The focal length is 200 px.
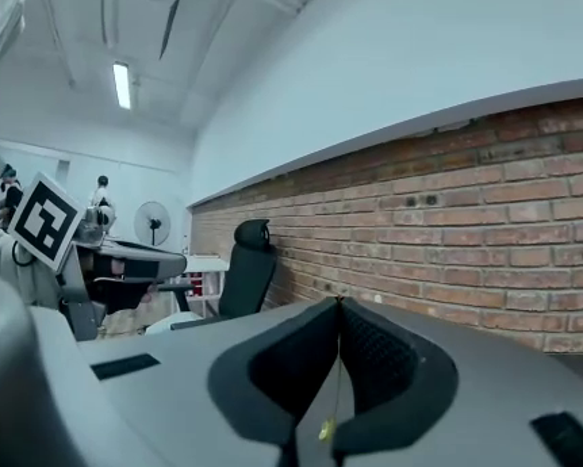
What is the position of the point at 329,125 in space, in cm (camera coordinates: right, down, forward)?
(13.7, -43.1, 73.1)

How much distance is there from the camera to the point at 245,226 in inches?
50.43

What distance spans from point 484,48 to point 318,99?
27.11 inches

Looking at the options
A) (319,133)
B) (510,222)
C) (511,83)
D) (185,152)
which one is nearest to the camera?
(511,83)

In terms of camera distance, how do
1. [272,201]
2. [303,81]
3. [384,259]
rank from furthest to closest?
[272,201] → [303,81] → [384,259]

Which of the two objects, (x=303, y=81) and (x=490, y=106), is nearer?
(x=490, y=106)

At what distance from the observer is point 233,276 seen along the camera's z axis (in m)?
1.31

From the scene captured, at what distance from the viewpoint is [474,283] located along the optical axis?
42.8 cm

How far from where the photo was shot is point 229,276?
1.35m

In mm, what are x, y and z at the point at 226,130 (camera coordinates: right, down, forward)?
(-733, -1057, 2026)

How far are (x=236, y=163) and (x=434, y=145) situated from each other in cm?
148.7

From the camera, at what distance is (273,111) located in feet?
3.76

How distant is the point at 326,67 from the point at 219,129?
6.246 ft

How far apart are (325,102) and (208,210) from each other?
98.76 inches

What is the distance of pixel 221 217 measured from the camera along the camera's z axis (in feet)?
7.75

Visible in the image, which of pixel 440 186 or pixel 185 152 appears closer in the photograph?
pixel 440 186

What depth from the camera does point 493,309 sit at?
38.0cm

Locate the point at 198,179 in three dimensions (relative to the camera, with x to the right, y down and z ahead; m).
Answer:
(-1.455, -0.780, 3.059)

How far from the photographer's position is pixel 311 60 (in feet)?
2.81

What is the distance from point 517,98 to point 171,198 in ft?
15.39

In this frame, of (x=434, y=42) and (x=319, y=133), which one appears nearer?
(x=434, y=42)

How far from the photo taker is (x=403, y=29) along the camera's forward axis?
418 millimetres

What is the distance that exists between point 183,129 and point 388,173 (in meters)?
4.54
